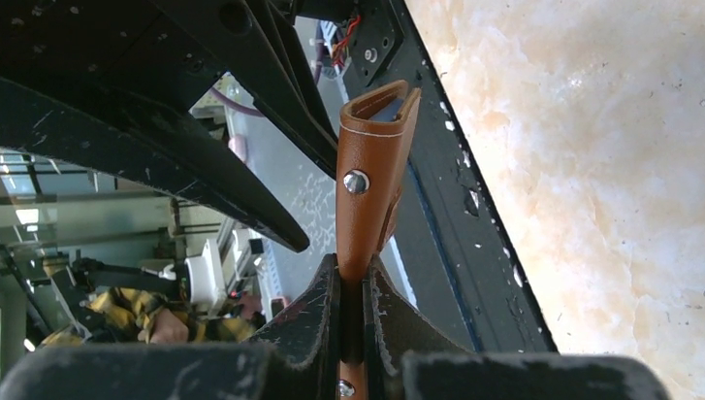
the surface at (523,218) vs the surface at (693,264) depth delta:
8.5 cm.
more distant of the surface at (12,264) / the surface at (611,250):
The surface at (12,264).
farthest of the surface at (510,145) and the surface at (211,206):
The surface at (510,145).
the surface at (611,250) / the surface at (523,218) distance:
6.0 cm.
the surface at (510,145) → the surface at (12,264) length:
560.5 cm.
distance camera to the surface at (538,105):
25.8 cm.
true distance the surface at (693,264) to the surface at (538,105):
12.1 cm.
